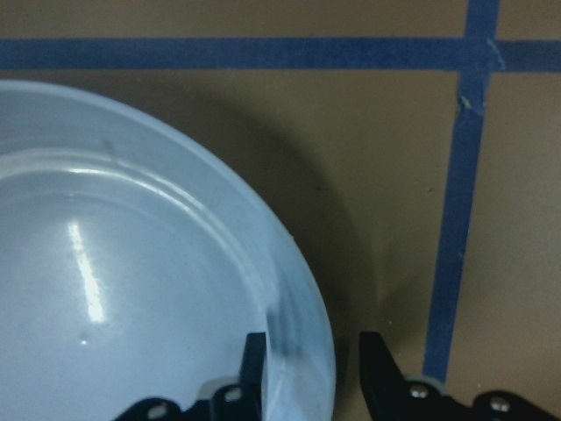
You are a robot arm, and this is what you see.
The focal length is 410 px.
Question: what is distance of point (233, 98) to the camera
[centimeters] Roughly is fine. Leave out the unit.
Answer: 14

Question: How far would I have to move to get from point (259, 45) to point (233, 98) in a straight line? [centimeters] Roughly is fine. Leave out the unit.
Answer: 2

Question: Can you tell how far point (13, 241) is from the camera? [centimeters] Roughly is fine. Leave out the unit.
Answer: 15

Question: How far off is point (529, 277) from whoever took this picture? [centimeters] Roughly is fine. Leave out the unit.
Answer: 15

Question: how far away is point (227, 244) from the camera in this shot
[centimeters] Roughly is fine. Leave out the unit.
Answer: 15

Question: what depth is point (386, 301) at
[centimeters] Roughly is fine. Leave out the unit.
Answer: 16

